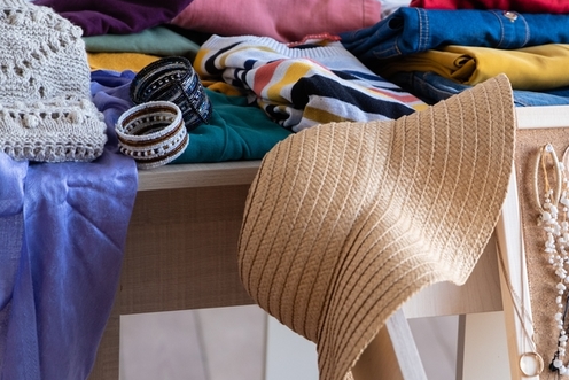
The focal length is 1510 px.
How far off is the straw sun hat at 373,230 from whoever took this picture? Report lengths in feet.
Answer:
4.3
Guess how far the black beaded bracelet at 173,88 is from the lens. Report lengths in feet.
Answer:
4.8
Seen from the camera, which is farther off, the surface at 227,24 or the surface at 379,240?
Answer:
surface at 227,24
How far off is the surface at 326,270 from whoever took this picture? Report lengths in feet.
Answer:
4.3
